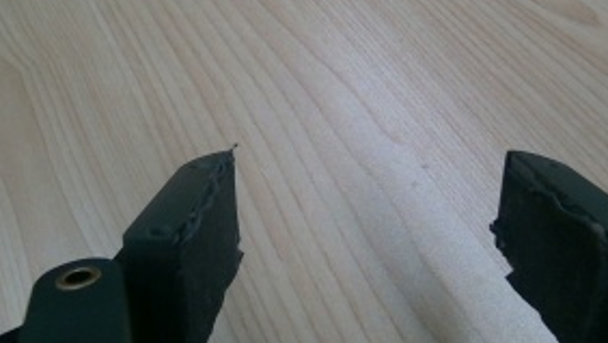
point (406, 117) distance from lens: 6.9 inches
measured depth of point (95, 78): 8.2 inches
point (453, 44) camera distance: 7.2 inches
point (24, 14) observed depth: 9.1 inches
point (65, 203) z distance from camera: 7.3 inches
